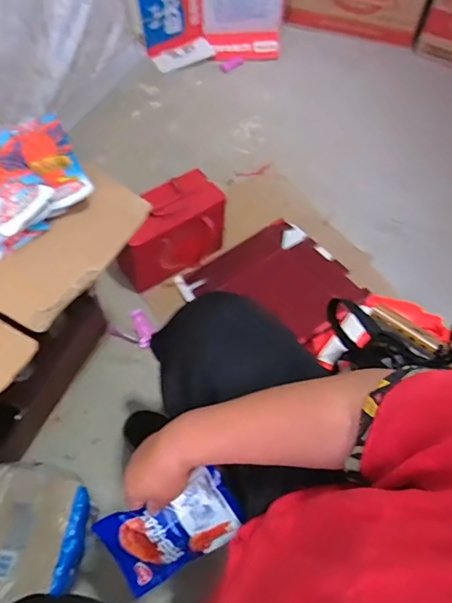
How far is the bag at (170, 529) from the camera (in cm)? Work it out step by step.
Endpoints: (114, 560), (230, 490)
Actual size: about 17.3 cm
Apparent size = sqrt((230 - 114)^2 + (560 - 490)^2) = 135 px
Focal length: about 480 px
Depth = focal length * actual size / apparent size = 480 * 17.3 / 135 = 61.5 cm
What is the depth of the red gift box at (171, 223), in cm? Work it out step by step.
Endpoints: (116, 260), (225, 205)
Actual size: about 29.1 cm
Apparent size = sqrt((225 - 116)^2 + (260 - 205)^2) = 122 px
Depth = focal length * actual size / apparent size = 480 * 29.1 / 122 = 114.5 cm
